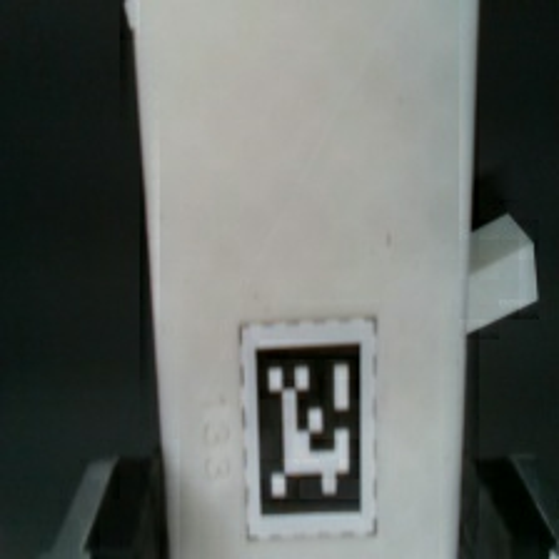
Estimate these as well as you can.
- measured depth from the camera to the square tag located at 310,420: 71 mm
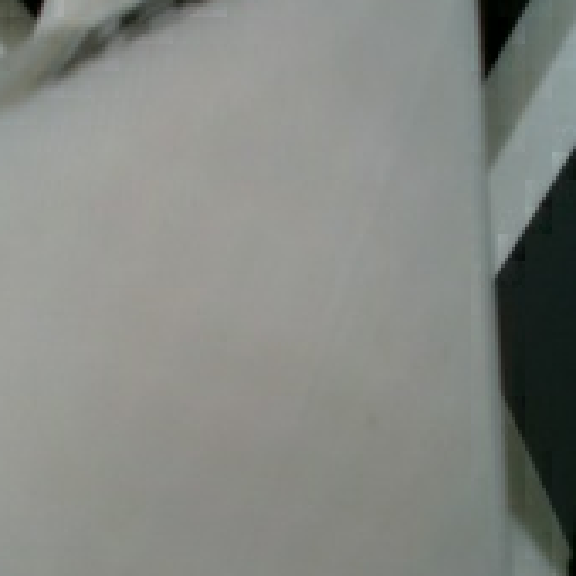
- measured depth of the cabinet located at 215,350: 53 mm
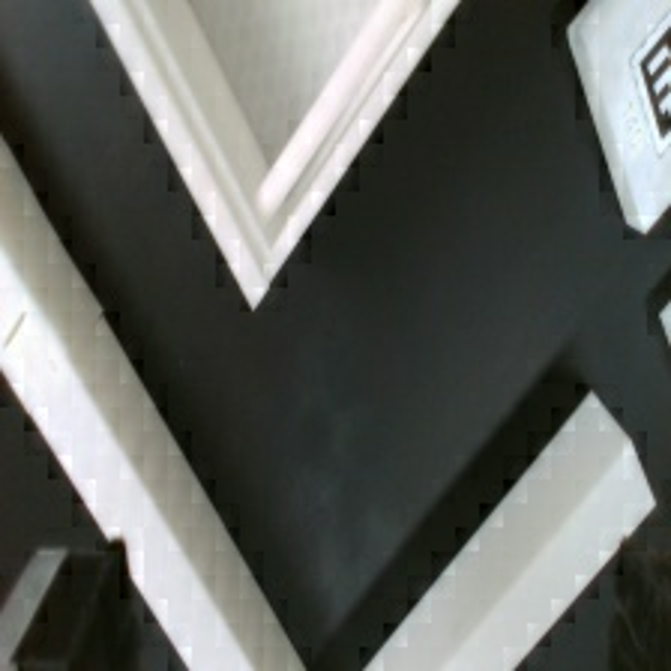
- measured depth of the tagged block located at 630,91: 178 mm
